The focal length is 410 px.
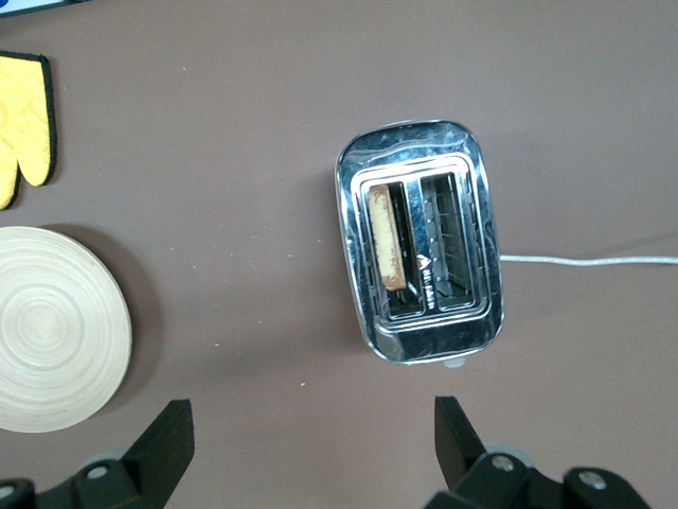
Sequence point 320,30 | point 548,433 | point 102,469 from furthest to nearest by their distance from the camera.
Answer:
point 548,433 → point 320,30 → point 102,469

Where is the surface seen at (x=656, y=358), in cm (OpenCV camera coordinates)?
(46.7, 15.2, 60.2)

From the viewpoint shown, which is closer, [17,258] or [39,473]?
[17,258]

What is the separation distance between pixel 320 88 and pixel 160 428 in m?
0.542

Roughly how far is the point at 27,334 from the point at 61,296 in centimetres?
8.6

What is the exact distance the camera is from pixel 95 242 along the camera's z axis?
614 millimetres

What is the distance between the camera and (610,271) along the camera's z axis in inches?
23.32

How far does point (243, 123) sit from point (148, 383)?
1.380ft

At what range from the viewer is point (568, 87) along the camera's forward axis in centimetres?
57.1

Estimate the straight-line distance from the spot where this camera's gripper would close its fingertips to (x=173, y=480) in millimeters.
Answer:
56

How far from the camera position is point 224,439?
63.3cm

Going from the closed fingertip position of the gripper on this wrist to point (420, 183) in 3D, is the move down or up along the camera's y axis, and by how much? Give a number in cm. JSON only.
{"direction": "up", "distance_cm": 13.2}

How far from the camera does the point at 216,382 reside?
0.626 m

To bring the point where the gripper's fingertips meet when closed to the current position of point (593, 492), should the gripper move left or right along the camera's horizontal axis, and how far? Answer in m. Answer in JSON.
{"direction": "right", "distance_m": 0.067}

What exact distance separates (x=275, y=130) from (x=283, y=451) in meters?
0.484

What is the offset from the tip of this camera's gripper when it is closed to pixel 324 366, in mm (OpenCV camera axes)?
(-14, 106, 454)

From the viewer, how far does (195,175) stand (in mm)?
598

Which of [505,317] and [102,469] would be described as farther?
[505,317]

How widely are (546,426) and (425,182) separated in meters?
0.447

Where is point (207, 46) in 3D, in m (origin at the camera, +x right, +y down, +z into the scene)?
(-0.191, -0.300, 0.581)

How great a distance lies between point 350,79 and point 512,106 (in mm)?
232

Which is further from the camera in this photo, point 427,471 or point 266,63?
point 427,471

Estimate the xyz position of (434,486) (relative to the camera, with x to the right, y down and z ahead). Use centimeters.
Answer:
(14.5, 35.6, 63.1)

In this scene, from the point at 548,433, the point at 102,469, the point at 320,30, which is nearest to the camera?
the point at 102,469

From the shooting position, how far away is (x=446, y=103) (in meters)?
0.579

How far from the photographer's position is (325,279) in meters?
0.605

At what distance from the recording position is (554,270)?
1.951 feet
